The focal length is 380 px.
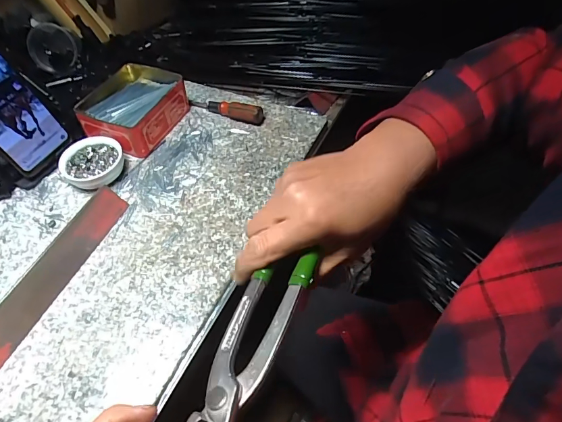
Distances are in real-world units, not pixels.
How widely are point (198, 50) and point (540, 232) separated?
1.696 feet

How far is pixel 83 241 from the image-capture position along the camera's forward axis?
1.215 ft

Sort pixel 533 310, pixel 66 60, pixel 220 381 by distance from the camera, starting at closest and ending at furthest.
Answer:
pixel 220 381 → pixel 533 310 → pixel 66 60

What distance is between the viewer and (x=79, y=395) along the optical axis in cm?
29.2

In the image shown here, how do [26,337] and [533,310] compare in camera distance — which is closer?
[533,310]

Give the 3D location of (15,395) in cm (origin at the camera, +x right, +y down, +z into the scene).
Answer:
(-21.7, 15.1, 29.1)

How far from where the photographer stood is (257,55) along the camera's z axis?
0.569 m

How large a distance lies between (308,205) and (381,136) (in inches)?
3.49

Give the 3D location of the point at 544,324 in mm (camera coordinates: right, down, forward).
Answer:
(141, 61, 216)

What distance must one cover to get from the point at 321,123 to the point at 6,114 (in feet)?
1.236

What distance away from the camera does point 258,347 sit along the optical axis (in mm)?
211

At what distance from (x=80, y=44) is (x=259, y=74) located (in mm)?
301

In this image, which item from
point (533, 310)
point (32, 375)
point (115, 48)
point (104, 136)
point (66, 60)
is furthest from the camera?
point (115, 48)

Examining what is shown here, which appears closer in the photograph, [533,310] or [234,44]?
[533,310]

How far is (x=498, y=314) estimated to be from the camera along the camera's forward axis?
0.770ft

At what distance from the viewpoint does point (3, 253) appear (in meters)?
0.377

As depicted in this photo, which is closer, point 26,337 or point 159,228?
point 26,337

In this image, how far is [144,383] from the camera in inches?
11.75

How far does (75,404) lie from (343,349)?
30.5 cm

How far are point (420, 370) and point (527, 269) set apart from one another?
0.101 meters

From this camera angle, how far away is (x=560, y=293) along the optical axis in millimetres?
213

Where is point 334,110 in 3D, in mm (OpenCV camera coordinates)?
(77, -147, 561)

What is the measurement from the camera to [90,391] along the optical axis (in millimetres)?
294
